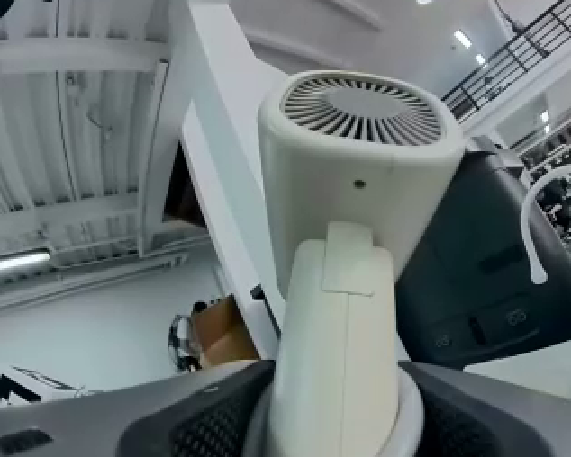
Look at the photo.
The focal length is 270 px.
How far does the surface at column 449, row 98 sit from the hair dryer at column 337, row 241 (m)? Number only.
=> 6.64
Give me the range from the camera to the hair dryer at column 337, row 241. I need it in m. Number only.
=> 0.09
The surface at column 204, row 56 vs the surface at column 155, row 74, which is nearer the lens?
=> surface at column 204, row 56
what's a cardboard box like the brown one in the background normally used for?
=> It's normally used for storing or shipping things.
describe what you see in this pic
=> A gripper with dark textured pads holds a cream-white hair dryer in a white industrial-looking room, with a large black case-like object to the right, a cardboard box in the background and a railing up above.
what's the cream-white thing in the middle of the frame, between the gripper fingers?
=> It's a hair dryer with a round-cornered vent grille on its back end.
